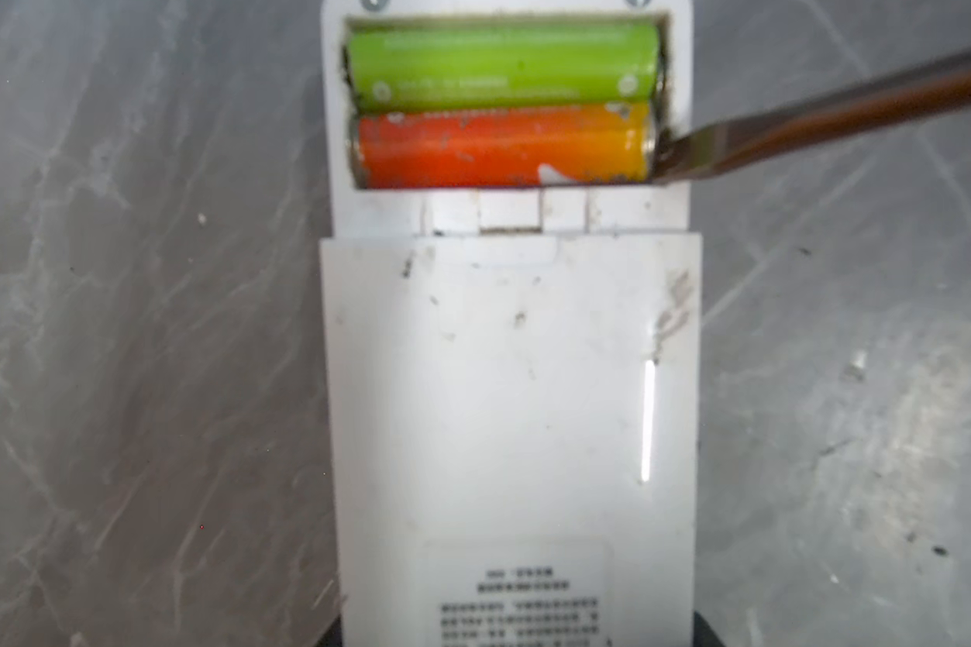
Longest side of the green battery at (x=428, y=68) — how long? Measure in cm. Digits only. 4.5
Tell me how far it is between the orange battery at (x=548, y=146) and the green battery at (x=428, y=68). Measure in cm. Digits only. 2.0
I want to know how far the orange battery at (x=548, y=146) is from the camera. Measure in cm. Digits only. 7.5
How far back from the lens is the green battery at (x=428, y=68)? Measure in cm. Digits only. 7.5
